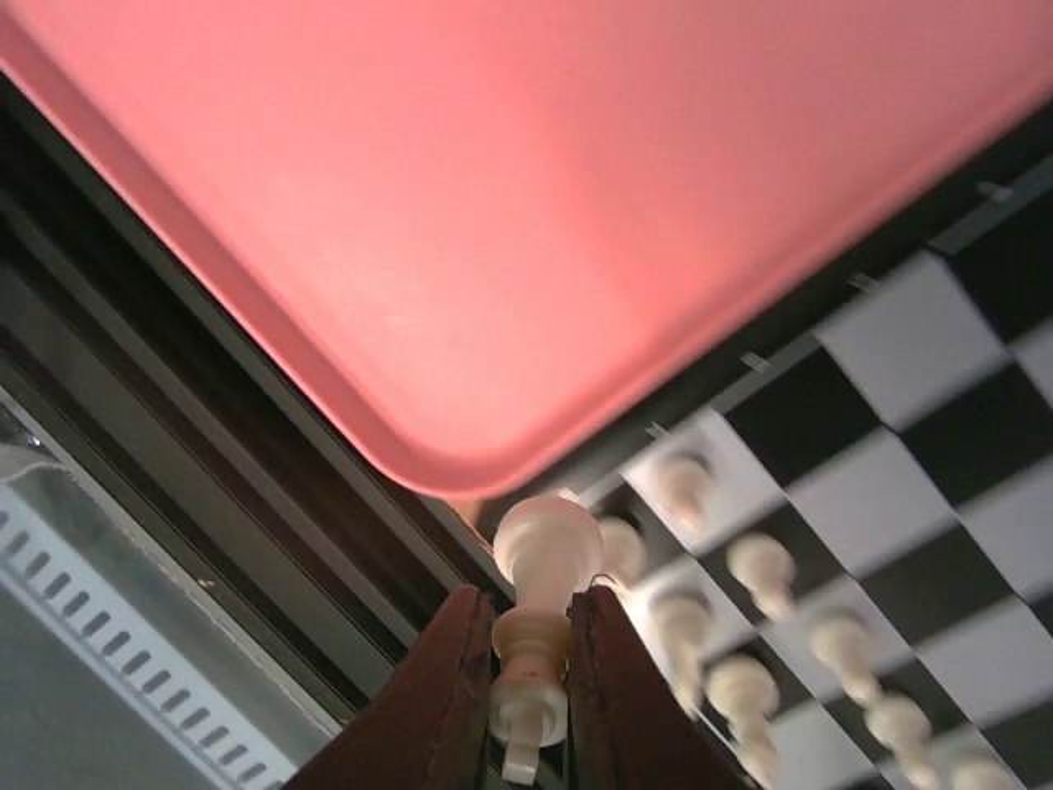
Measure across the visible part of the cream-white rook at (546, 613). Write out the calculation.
Actual size ≈ 4.2 cm
Edges: (542, 746), (550, 496)
Size in the image = √((550 − 542)² + (746 − 496)²) = 250 px
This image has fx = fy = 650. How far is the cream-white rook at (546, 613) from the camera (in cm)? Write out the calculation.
Distance from the camera = focal length × actual size / size in the image = 650 × 4.2 / 250 = 10.9 cm
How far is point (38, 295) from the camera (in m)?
0.213
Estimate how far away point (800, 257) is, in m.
0.163
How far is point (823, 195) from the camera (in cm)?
16.3
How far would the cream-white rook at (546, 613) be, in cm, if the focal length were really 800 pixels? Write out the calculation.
Distance from the camera = focal length × actual size / size in the image = 800 × 4.2 / 250 = 13.4 cm
